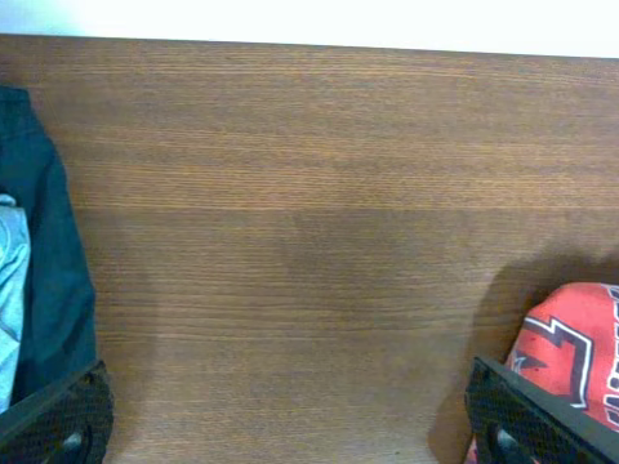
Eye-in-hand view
Input: From where this photo was taken, how far away is the spot at pixel (186, 347)? Answer in a sentence.
Output: The distance between the lens and the spot at pixel (186, 347) is 32.0 centimetres.
Input: Estimate depth: the spot at pixel (127, 47). Answer in a sentence.
Output: The depth of the spot at pixel (127, 47) is 34.8 centimetres.
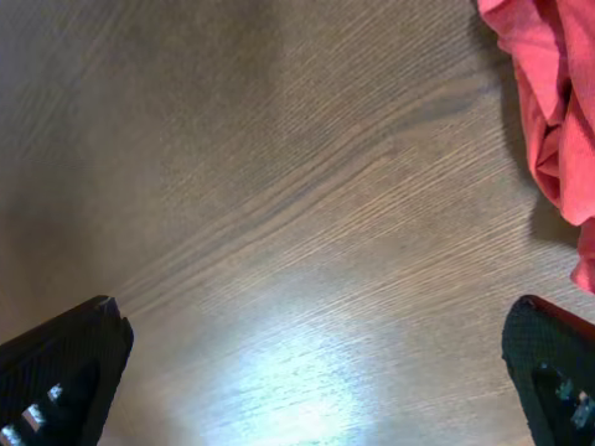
Input: From where this photo was taken, how far away is the spot at pixel (254, 245)? Answer in a sentence.
Output: The distance between the lens and the spot at pixel (254, 245) is 30.3 centimetres.
Input: Estimate depth: the spot at pixel (107, 43). Answer in a sentence.
Output: The depth of the spot at pixel (107, 43) is 28.3 centimetres.
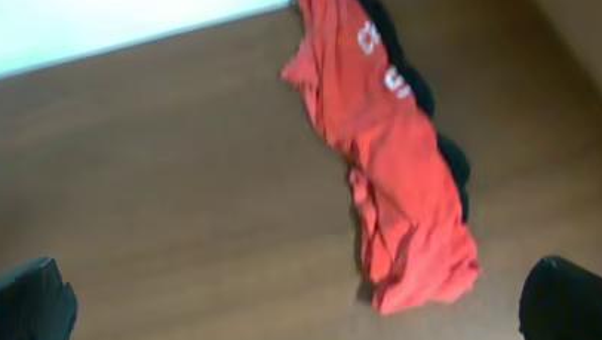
Input: From where this photo was taken, how far away is the spot at pixel (549, 74)? Answer in a sentence.
Output: The distance between the lens and the spot at pixel (549, 74) is 73.2 centimetres.
Input: Estimate depth: the spot at pixel (509, 34). Answer in a sentence.
Output: The depth of the spot at pixel (509, 34) is 77.3 centimetres.
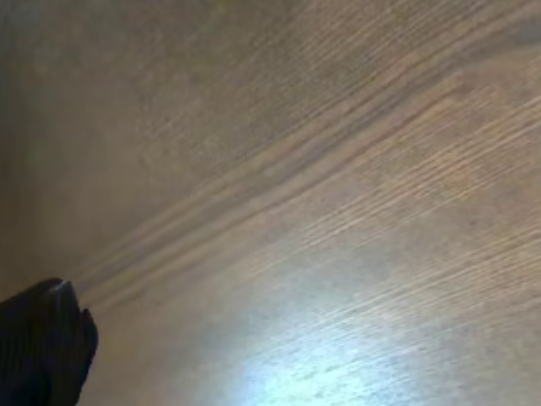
Input: From where this photo was taken, how far away is the spot at pixel (347, 56)? Answer in a sentence.
Output: The distance between the lens and the spot at pixel (347, 56) is 25.0 centimetres.
Input: Estimate depth: the spot at pixel (418, 396). Answer in a sentence.
Output: The depth of the spot at pixel (418, 396) is 31.1 centimetres.
